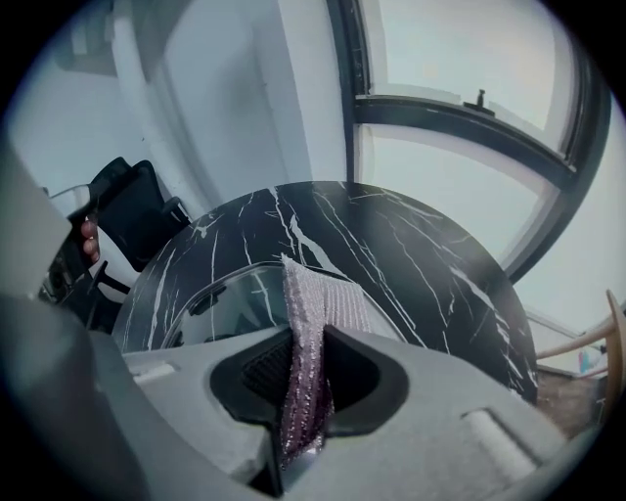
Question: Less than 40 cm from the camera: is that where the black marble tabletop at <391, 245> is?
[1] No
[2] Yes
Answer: [2] Yes

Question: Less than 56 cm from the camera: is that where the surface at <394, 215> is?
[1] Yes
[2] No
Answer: [1] Yes

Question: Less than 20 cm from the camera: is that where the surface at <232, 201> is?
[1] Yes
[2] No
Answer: [2] No

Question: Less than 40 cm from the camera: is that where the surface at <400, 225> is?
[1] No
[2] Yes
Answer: [2] Yes

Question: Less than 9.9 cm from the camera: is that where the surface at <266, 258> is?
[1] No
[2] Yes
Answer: [1] No

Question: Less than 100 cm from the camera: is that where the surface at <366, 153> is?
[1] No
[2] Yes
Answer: [2] Yes

